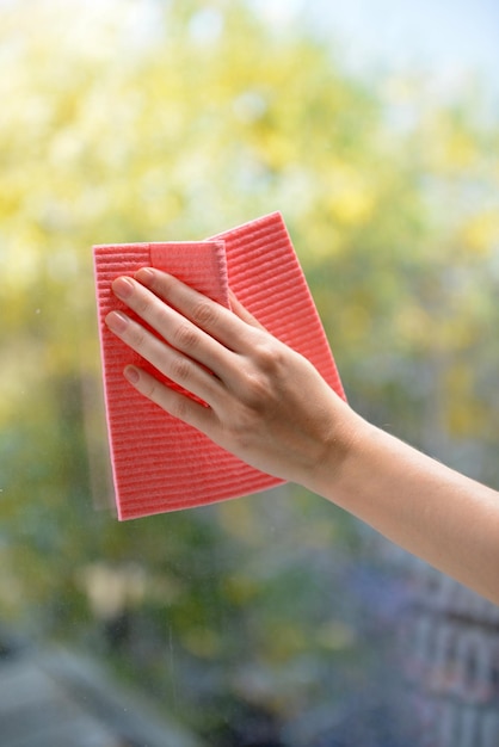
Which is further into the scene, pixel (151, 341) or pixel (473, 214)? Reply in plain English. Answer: Of the pair pixel (151, 341) and pixel (473, 214), the one farther out is pixel (473, 214).
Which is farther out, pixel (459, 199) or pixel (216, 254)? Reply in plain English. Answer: From the camera's viewpoint, the farther of pixel (459, 199) and pixel (216, 254) is pixel (459, 199).
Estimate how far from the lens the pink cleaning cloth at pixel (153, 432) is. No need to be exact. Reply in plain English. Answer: The estimated depth of the pink cleaning cloth at pixel (153, 432) from the camera is 79 centimetres.
